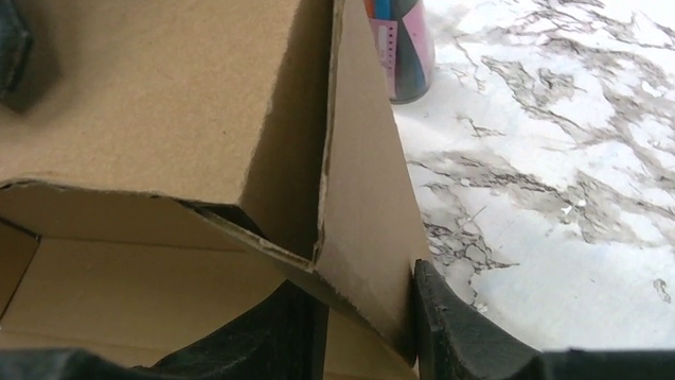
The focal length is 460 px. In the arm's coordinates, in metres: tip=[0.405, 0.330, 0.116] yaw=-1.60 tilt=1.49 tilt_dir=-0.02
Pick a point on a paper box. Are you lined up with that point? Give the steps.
Paper box: pixel (195, 121)
Going straight down, the gripper lands at: (371, 270)
Gap right in the picture ≈ -0.009 m
Gap up in the picture ≈ -0.018 m (as if seen from straight overhead; perspective puts the point's pixel above the landing spot)
Picture right, in the arm's axes = (cos(yaw), sin(yaw)) = (cos(-1.60), sin(-1.60)) = (-0.029, -1.000)
Picture up, in the arm's axes = (-sin(yaw), cos(yaw)) = (1.000, -0.029)
Move = gap right × picture right + gap up × picture up = -0.009 × (-0.029, -1.000) + (-0.018) × (1.000, -0.029) = (-0.018, 0.010) m
New position = tip + move = (0.405, 0.330) + (-0.018, 0.010) = (0.387, 0.340) m
Length of the move = √((-0.018)² + 0.010²) = 0.021 m
Lined up (within 0.02 m)? 0.021 ≥ 0.02, so no
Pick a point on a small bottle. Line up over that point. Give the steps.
Small bottle: pixel (405, 33)
Going straight down, the gripper lands at: (371, 270)
Gap right in the picture ≈ 0.011 m
Gap up in the picture ≈ 0.173 m
Picture right, in the arm's axes = (cos(yaw), sin(yaw)) = (cos(-1.60), sin(-1.60)) = (-0.029, -1.000)
Picture up, in the arm's axes = (-sin(yaw), cos(yaw)) = (1.000, -0.029)
Move = gap right × picture right + gap up × picture up = 0.011 × (-0.029, -1.000) + 0.173 × (1.000, -0.029) = (0.173, -0.016) m
New position = tip + move = (0.405, 0.330) + (0.173, -0.016) = (0.578, 0.314) m
Length of the move = √(0.173² + (-0.016)²) = 0.174 m
Lined up before the move (within 0.02 m)? 0.174 ≥ 0.02, so no
